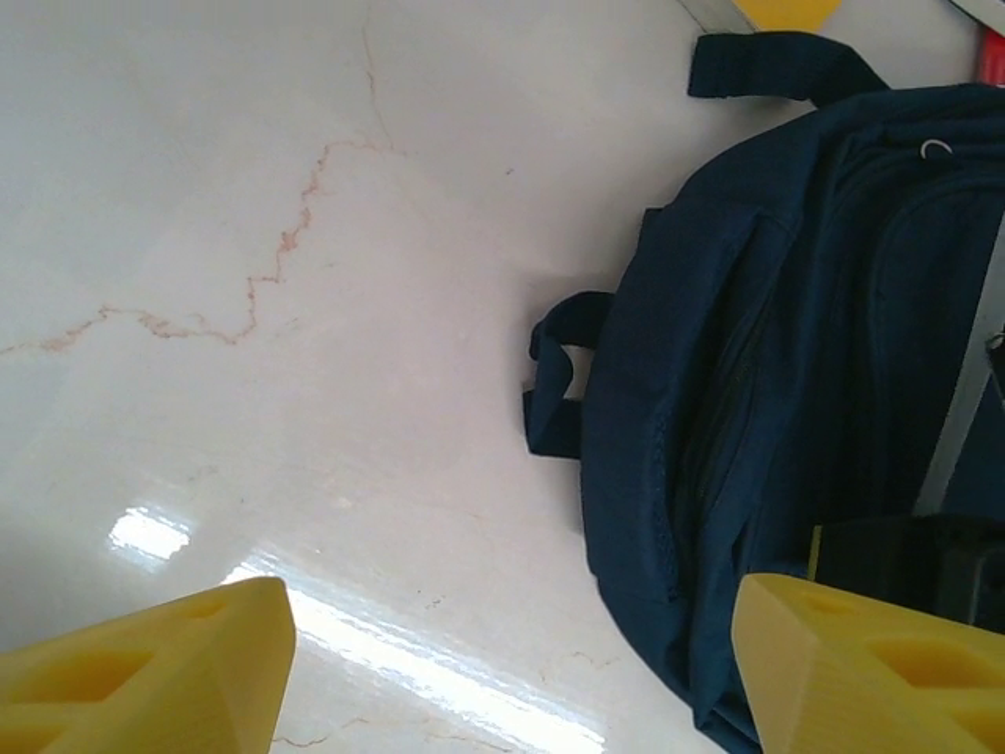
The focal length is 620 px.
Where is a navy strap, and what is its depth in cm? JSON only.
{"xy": [553, 420], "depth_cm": 26.1}
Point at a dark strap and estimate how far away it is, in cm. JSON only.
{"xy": [773, 63], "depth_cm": 25.9}
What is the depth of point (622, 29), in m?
0.267
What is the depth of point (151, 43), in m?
0.226
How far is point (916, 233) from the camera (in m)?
0.251
